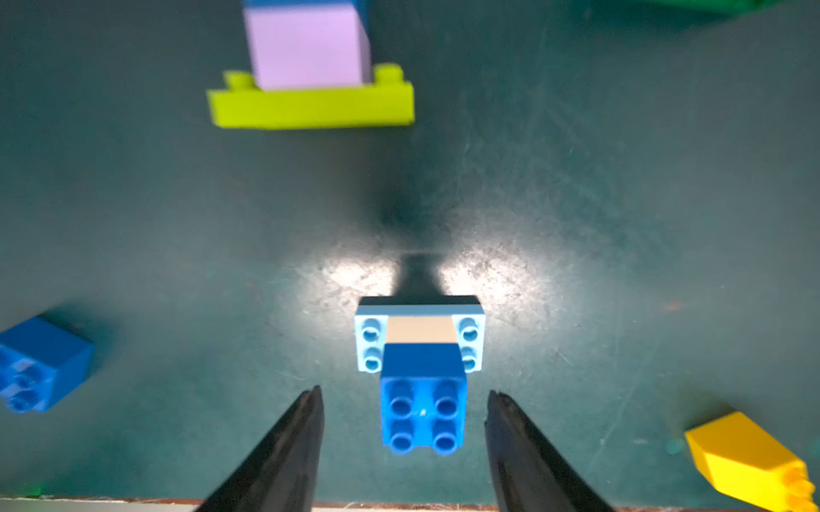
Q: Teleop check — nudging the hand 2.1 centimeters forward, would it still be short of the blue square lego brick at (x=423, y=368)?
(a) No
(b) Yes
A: a
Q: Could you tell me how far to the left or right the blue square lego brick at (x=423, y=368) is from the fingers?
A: 0.6 centimeters to the right
